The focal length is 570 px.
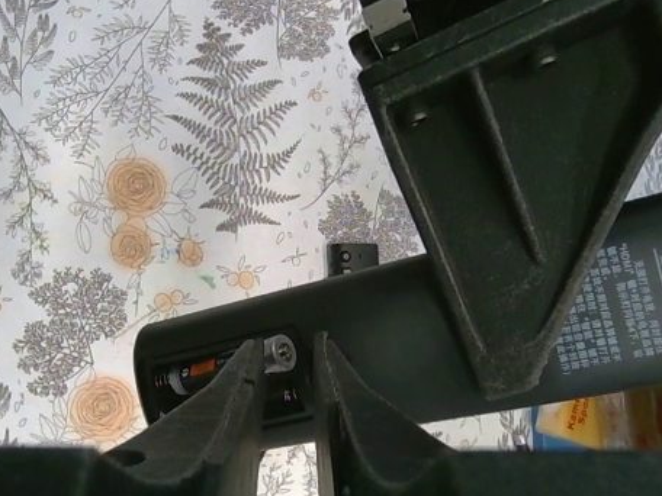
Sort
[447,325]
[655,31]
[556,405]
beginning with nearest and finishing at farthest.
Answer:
[655,31] → [447,325] → [556,405]

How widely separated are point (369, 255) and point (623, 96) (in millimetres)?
309

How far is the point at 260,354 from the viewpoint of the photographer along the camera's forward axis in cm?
12.7

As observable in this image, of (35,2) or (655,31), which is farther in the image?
(35,2)

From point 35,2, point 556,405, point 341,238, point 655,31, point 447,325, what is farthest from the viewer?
point 556,405

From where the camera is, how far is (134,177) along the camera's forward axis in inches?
14.80

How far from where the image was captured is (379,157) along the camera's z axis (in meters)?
0.47

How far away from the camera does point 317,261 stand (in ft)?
1.41

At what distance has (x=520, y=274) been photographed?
13.9 cm

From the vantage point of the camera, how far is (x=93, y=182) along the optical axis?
1.193ft

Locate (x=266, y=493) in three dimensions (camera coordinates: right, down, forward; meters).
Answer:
(-0.045, 0.172, 0.387)

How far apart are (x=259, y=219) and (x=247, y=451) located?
33.5cm

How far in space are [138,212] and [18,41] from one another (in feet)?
0.43

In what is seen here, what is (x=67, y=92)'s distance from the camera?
1.195ft

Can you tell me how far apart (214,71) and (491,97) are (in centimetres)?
31.6

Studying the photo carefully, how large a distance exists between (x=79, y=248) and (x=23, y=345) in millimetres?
68

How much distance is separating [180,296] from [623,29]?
0.31 meters

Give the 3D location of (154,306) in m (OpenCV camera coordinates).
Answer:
(-0.117, 0.039, 0.370)

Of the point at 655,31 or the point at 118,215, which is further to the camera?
the point at 118,215

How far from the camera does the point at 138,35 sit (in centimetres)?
39.1

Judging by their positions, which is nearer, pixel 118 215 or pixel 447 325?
pixel 447 325

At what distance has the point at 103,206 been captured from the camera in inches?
14.35

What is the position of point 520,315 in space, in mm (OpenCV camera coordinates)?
(45, 16, 140)
